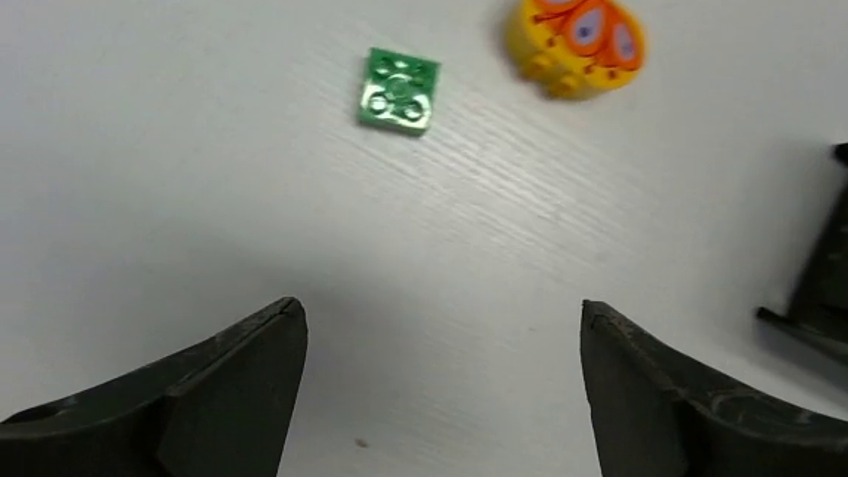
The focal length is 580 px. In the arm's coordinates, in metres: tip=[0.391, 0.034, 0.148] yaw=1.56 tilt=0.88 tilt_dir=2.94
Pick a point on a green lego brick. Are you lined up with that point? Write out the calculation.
Green lego brick: pixel (399, 80)
Going straight down, the gripper lands at: (390, 274)
Gap right in the image ≈ 0.002 m
Gap up in the image ≈ 0.089 m
Image right, in the arm's axes = (cos(yaw), sin(yaw)) = (cos(1.56), sin(1.56)) = (0.011, 1.000)
Image up, in the arm's axes = (-sin(yaw), cos(yaw)) = (-1.000, 0.011)
Move = gap right × image right + gap up × image up = 0.002 × (0.011, 1.000) + 0.089 × (-1.000, 0.011) = (-0.089, 0.003) m
Goal = tip + move = (0.391, 0.034) + (-0.089, 0.003) = (0.302, 0.037) m
Length of the move = √((-0.089)² + 0.003²) = 0.089 m
Lined up (within 0.02 m)? 0.089 ≥ 0.02, so no
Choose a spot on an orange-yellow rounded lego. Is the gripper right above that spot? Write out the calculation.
Orange-yellow rounded lego: pixel (576, 42)
Going straight down, the gripper lands at: (390, 274)
Gap right in the image ≈ 0.079 m
Gap up in the image ≈ 0.106 m
Image right, in the arm's axes = (cos(yaw), sin(yaw)) = (cos(1.56), sin(1.56)) = (0.011, 1.000)
Image up, in the arm's axes = (-sin(yaw), cos(yaw)) = (-1.000, 0.011)
Move = gap right × image right + gap up × image up = 0.079 × (0.011, 1.000) + 0.106 × (-1.000, 0.011) = (-0.105, 0.080) m
Goal = tip + move = (0.391, 0.034) + (-0.105, 0.080) = (0.286, 0.114) m
Length of the move = √((-0.105)² + 0.080²) = 0.132 m
Lined up (within 0.02 m)? 0.132 ≥ 0.02, so no
